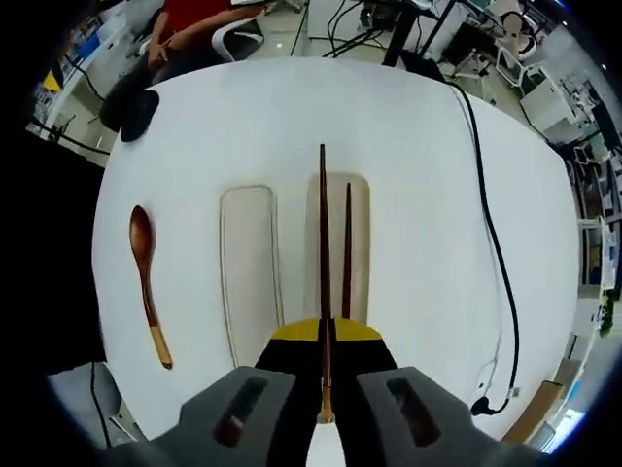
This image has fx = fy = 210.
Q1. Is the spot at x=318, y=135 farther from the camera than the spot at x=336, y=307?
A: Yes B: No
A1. A: Yes

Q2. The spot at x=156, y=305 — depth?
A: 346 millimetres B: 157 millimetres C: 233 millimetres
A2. B: 157 millimetres

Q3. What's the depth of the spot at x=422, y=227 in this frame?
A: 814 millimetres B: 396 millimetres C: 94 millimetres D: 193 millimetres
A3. D: 193 millimetres

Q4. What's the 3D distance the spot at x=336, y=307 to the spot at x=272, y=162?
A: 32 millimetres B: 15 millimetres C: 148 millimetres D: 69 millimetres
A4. C: 148 millimetres

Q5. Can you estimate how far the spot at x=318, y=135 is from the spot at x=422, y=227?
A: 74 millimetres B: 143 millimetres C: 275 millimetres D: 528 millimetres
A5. B: 143 millimetres

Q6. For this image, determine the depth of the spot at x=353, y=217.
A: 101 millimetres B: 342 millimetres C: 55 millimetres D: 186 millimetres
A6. D: 186 millimetres

